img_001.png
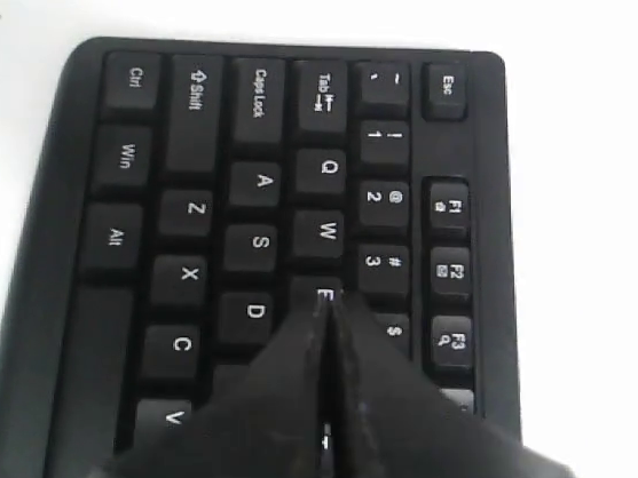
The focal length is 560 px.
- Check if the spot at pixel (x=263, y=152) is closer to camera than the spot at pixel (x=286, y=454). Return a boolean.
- False
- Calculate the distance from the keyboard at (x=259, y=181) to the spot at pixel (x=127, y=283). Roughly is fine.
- Around 45 millimetres.
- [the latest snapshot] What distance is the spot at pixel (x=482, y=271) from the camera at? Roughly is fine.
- It's 159 millimetres away.
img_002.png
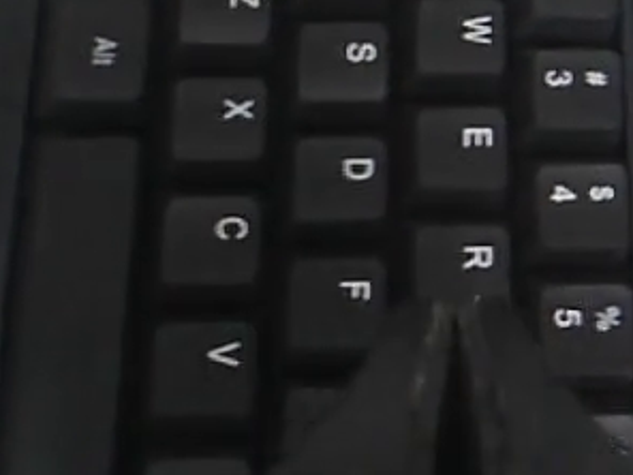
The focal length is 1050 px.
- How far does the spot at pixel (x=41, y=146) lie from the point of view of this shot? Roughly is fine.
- About 165 millimetres.
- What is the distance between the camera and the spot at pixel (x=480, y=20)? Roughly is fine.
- About 164 millimetres.
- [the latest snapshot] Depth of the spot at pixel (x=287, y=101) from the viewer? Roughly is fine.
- Close to 164 millimetres.
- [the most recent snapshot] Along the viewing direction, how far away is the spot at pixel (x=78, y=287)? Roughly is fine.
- I'd estimate 160 millimetres.
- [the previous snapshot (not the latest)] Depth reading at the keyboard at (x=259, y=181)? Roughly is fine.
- It's about 159 millimetres away.
